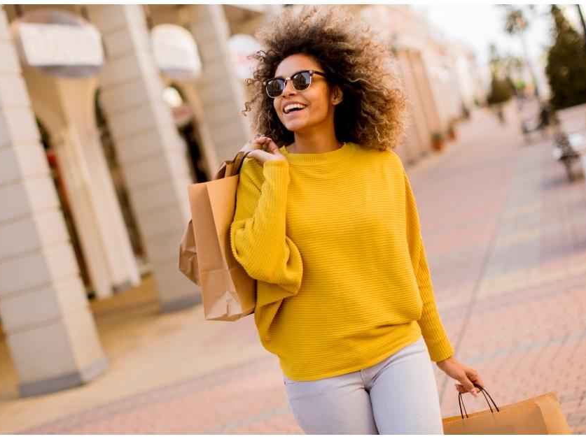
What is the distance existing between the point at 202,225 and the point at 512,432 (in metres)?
1.10

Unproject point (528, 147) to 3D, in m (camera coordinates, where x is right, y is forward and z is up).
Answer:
(7.20, 27.40, 2.19)

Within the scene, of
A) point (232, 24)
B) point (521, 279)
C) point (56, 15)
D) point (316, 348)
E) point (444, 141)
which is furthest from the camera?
point (444, 141)

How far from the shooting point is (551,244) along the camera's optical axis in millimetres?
10066

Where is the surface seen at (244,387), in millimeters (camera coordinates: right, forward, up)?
(-382, 6994, -1331)

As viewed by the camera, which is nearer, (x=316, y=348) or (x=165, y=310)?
(x=316, y=348)

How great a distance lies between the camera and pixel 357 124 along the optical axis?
2812 mm

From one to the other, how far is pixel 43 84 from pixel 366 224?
14812 millimetres

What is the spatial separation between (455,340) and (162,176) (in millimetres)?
6446

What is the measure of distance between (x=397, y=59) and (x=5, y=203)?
633 cm

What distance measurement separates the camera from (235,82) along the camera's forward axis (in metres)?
15.6

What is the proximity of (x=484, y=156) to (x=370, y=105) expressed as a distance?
27.0m

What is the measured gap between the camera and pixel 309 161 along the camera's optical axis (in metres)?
2.68

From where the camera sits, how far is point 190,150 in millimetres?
22578

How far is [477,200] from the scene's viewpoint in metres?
16.8

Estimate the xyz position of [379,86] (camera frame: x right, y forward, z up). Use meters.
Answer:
(0.28, 2.90, 0.43)

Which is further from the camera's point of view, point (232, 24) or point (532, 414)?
point (232, 24)

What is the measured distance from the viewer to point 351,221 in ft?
8.42

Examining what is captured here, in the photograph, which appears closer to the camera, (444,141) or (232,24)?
(232,24)

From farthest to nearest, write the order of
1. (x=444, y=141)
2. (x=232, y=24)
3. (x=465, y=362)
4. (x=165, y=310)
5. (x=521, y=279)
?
1. (x=444, y=141)
2. (x=232, y=24)
3. (x=165, y=310)
4. (x=521, y=279)
5. (x=465, y=362)

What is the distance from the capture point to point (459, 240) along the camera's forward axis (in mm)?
12331

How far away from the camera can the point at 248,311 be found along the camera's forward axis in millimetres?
2628

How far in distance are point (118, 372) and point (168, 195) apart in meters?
3.88
